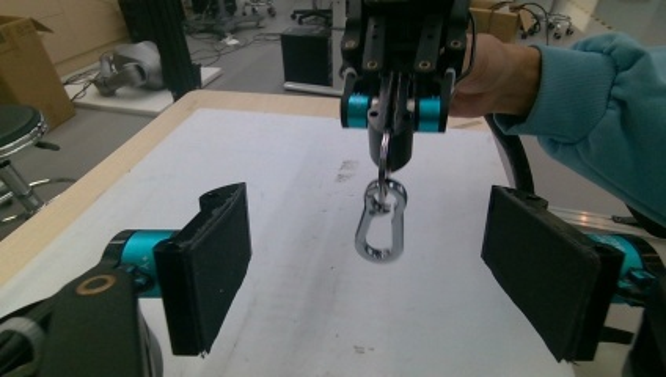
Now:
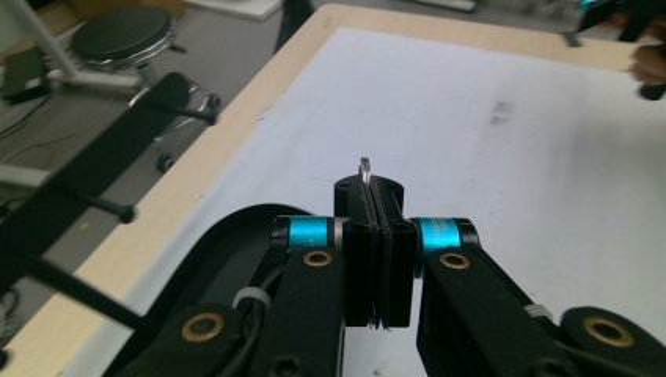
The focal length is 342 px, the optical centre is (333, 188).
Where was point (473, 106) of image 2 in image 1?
[321, 166]
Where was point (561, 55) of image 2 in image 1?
hidden
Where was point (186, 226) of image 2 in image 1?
out of view
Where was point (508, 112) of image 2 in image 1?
[353, 168]
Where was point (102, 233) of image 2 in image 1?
out of view
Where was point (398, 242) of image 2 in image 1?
on the gripper
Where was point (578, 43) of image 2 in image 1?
hidden
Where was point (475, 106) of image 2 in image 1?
[322, 166]
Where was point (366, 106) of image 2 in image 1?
[214, 176]
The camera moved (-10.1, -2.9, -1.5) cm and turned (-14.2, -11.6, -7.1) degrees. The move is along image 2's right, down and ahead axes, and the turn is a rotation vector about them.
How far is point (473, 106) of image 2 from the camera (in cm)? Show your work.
Same point in image 1: (321, 166)
Lens distortion: small
Corrected for the turn = (321, 166) rotated by (14.2, 11.6, 7.1) degrees = (401, 80)
Parallax in x = 401 - 473 = -72 px
Pixels from centre = 401 - 333 = 68 px
Depth = (focal length * move right - pixels from centre * move ahead) / parallax = (342 * (-10.1) - 68 * (-1.5)) / (-72) = (-3454.2 - (-102)) / (-72) = -3352.2 / (-72) = 46.6 cm
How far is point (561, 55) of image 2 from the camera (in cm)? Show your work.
Same point in image 1: hidden, so can't triangulate
Estimated depth: about 52.0 cm
